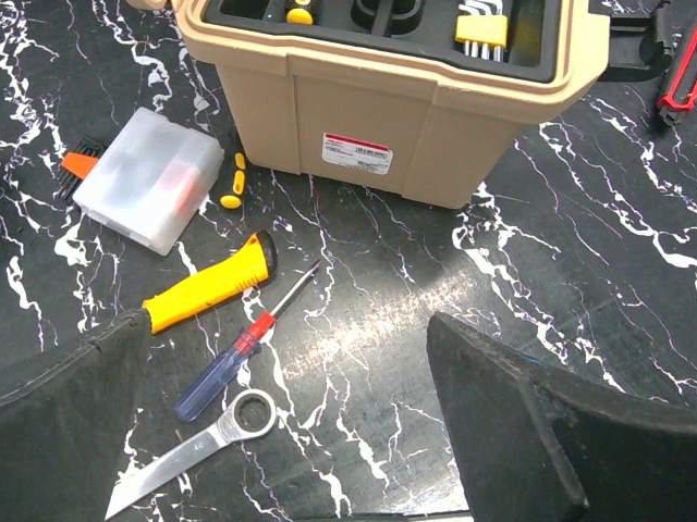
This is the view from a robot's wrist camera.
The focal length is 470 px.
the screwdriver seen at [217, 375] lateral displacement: Left 5.7cm.
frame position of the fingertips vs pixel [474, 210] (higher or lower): Lower.
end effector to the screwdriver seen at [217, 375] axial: 8.4cm.
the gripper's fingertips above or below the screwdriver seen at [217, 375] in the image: Above.
